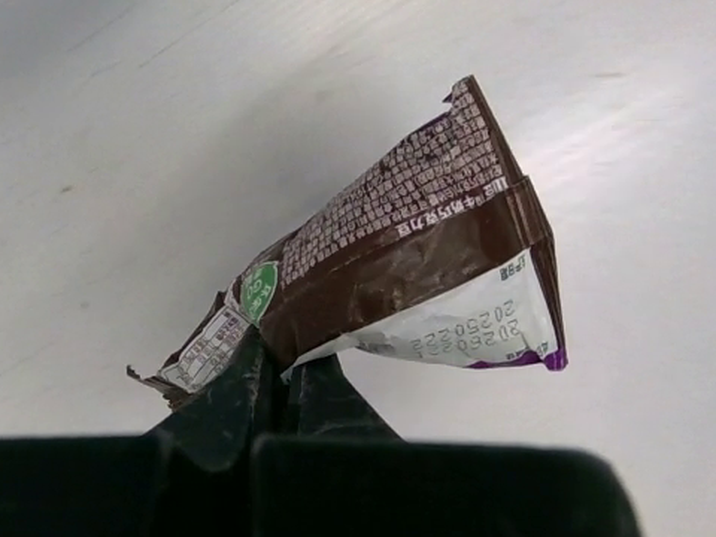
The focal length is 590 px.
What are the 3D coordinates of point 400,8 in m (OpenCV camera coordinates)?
(0.013, -0.082, 0.185)

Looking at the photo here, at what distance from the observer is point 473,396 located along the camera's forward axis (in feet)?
0.737

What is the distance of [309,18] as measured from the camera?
0.604ft

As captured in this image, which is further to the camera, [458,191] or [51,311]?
[51,311]

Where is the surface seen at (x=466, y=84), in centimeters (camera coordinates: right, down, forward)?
(2.0, -3.5, 11.2)

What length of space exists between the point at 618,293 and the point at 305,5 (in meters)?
0.146

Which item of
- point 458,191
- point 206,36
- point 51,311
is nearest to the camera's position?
point 458,191

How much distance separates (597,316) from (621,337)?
1.3 centimetres

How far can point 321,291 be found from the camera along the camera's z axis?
111mm

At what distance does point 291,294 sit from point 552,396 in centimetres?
14.8

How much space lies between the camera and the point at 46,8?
0.178 meters

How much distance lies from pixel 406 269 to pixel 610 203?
0.426 ft

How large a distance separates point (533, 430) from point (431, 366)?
4.9 centimetres

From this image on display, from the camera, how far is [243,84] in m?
0.188

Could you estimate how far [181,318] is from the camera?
0.686 ft

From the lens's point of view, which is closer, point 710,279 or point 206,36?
point 206,36

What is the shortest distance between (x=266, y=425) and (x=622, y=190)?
168 millimetres

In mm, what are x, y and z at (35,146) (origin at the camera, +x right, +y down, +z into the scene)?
(-109, -41, 190)

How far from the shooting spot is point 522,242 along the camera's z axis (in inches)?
4.10

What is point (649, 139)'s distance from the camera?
0.201 meters

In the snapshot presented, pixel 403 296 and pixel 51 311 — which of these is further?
pixel 51 311

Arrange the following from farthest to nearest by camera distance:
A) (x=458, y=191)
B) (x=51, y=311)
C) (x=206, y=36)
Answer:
(x=51, y=311), (x=206, y=36), (x=458, y=191)

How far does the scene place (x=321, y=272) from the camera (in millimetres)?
111
